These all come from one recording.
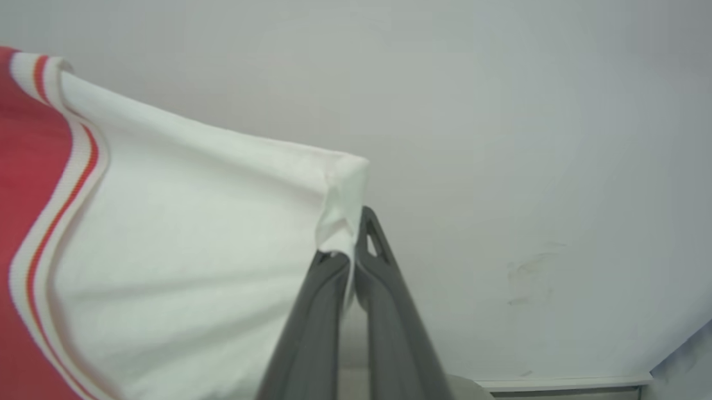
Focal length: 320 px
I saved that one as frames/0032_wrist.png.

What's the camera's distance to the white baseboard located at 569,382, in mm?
794 mm

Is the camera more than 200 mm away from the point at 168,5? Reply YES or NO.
YES

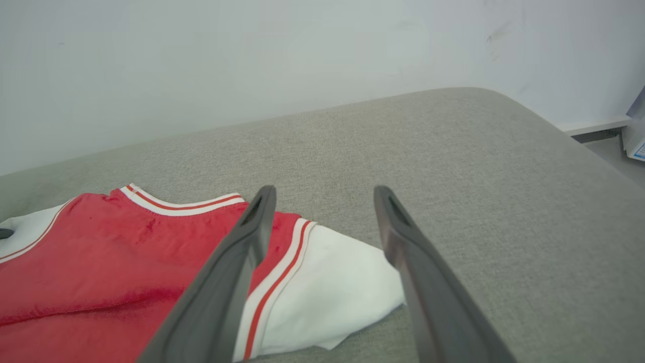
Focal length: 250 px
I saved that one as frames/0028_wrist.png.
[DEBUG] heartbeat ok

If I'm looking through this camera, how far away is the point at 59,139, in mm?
547 mm

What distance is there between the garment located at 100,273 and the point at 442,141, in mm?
355 mm

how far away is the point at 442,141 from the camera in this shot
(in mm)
283 mm

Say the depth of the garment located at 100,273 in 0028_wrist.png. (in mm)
193 mm

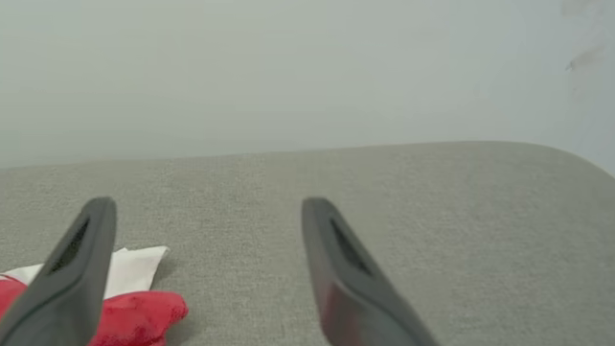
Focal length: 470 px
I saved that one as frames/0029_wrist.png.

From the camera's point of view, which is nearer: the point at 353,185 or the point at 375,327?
The point at 375,327

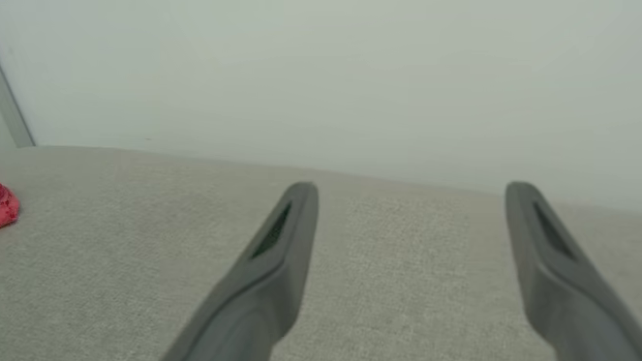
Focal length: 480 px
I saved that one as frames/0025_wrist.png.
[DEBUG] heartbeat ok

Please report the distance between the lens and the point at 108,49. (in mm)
776 mm

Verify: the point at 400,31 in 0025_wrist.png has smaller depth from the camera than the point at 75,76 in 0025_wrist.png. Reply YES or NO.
YES

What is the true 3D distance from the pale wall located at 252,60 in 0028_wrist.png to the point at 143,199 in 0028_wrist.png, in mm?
341 mm

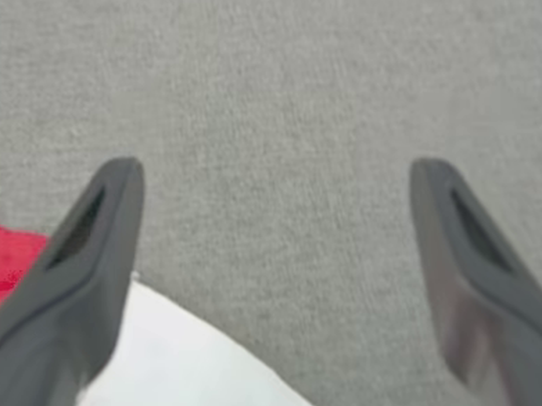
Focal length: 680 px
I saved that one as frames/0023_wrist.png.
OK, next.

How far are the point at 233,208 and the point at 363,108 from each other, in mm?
69 mm

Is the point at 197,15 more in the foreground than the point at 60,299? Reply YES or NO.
NO

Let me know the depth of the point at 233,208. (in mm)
245 mm

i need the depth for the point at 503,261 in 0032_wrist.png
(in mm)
543 mm

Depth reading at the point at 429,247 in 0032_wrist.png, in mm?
501 mm

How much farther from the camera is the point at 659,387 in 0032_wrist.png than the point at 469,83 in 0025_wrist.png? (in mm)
153 mm

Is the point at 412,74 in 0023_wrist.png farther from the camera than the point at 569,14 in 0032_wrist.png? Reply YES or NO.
NO

